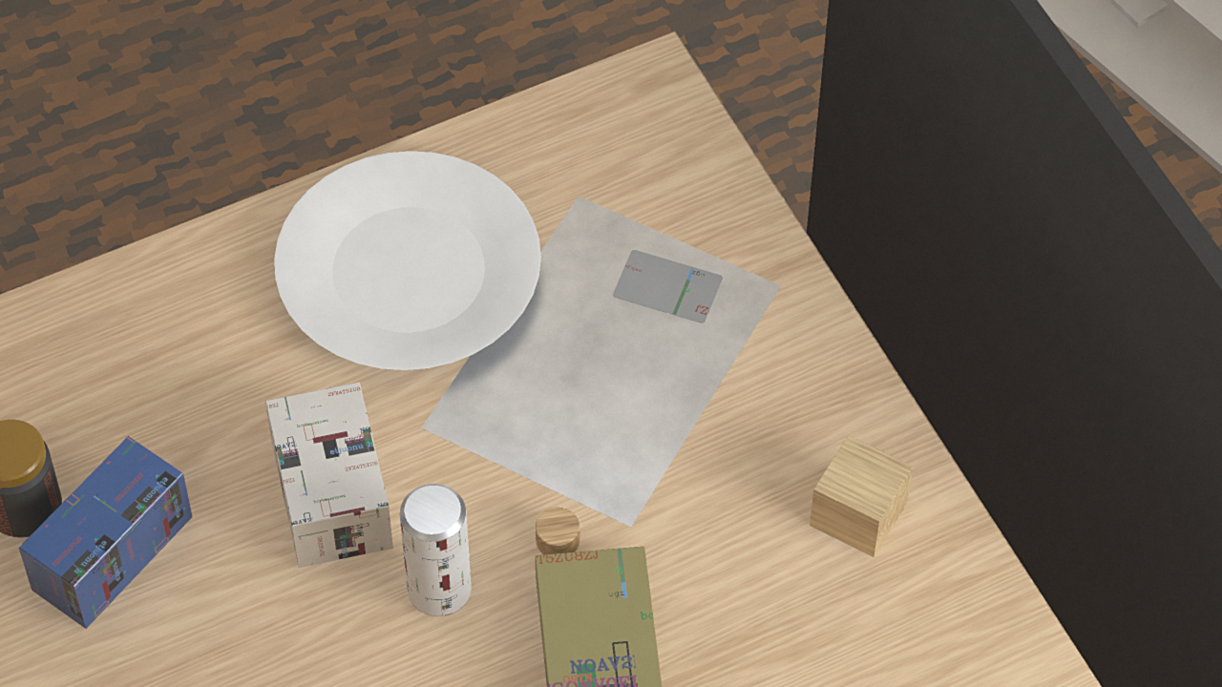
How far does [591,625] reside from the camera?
260.0 cm

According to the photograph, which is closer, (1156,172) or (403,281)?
(1156,172)

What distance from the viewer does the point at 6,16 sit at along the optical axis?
12.357 ft

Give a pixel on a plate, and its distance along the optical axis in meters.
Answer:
(408, 260), 2.837 meters

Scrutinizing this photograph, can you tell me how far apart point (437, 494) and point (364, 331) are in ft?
0.924

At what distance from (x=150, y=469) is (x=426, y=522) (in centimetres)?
25.5

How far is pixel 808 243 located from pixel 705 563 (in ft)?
1.119

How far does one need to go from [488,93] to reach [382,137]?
13.7cm

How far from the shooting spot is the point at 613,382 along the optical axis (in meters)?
2.773

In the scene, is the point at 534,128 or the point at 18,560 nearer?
the point at 18,560

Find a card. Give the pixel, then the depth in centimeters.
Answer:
(667,286), 282.7 centimeters

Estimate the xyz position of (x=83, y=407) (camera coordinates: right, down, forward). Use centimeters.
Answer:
(-45.5, 5.6, 275.6)

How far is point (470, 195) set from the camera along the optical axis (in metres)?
2.867

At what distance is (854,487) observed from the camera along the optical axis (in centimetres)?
264.5

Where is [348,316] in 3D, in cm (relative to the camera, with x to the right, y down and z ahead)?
(-23.0, -2.4, 280.3)

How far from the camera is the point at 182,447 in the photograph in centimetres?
273.5

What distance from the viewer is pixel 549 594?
2616mm

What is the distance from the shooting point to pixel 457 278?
282.8cm
